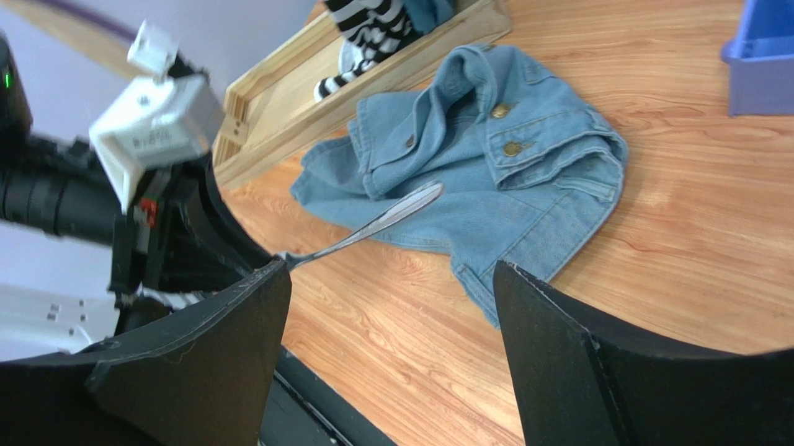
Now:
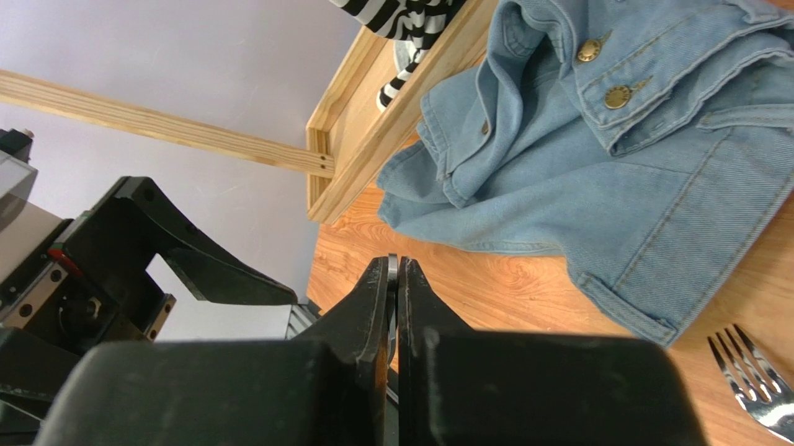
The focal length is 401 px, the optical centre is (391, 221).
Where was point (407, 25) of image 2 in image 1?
[366, 36]
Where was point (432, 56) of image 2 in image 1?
[379, 69]
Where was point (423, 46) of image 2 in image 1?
[373, 58]
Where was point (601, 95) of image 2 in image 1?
[502, 144]
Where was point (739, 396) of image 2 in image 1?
hidden
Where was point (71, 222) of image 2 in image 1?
moved
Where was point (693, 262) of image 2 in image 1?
[532, 268]
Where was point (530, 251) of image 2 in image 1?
[422, 246]
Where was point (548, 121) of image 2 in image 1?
[459, 151]
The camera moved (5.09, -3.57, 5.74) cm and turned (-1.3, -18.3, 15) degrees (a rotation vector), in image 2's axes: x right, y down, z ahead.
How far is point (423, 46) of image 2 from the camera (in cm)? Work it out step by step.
Same point in image 1: (373, 58)
Lens distortion: small
Corrected for the turn = (373, 58) rotated by (1.3, 18.3, -15) degrees = (458, 37)
Disparity in x = 458 - 423 = 35 px
Pixels from centre = 458 - 391 = 67 px
Depth = (focal length · move right - pixels from centre · move ahead) / disparity = (401 · 5.09 - 67 · 5.74) / 35 = (2041.09 - 384.58) / 35 = 1656.51 / 35 = 47.3 cm
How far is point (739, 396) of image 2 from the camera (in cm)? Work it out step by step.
Same point in image 1: hidden, so can't triangulate
Estimated depth ≈ 22.1 cm
